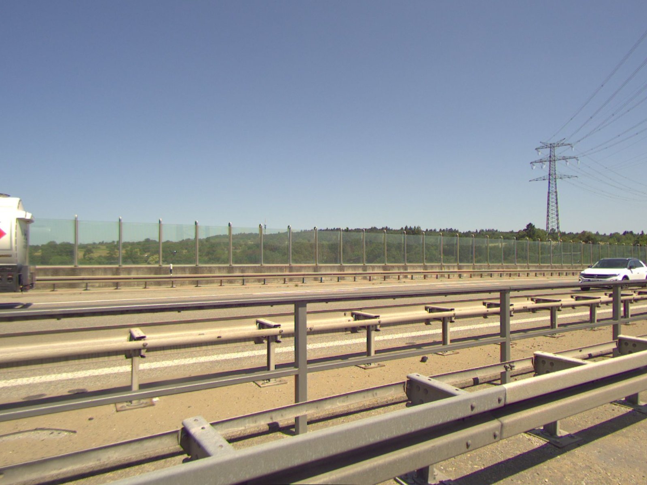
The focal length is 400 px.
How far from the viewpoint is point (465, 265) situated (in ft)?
114

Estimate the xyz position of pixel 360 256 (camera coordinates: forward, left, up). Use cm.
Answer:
(2932, -270, -98)

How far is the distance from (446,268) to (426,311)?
2718 cm

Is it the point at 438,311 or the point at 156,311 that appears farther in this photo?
the point at 156,311

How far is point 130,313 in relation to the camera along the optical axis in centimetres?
1042

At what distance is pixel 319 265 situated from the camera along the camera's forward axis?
2691 centimetres

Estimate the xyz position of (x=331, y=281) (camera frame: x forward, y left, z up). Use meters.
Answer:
(25.45, -0.48, -2.38)

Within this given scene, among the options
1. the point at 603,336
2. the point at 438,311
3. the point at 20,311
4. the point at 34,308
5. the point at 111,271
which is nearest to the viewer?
the point at 438,311

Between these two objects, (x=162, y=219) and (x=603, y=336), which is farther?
(x=162, y=219)

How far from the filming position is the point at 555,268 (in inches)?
1581

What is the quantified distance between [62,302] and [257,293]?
22.7ft

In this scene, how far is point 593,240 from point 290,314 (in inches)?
1939

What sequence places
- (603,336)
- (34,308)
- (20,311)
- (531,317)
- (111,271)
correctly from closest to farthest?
1. (603,336)
2. (531,317)
3. (20,311)
4. (34,308)
5. (111,271)

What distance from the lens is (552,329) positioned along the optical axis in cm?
705

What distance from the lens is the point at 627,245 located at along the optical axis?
51.3 m

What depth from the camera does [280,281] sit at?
2356 cm

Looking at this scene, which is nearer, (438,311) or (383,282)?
(438,311)

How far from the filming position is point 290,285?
21.9 meters

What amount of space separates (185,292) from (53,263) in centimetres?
585

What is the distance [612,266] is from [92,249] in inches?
1026

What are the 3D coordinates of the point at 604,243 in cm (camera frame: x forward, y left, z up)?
(4811, -3334, -8)

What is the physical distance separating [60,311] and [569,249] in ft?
155

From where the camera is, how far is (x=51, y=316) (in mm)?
9798
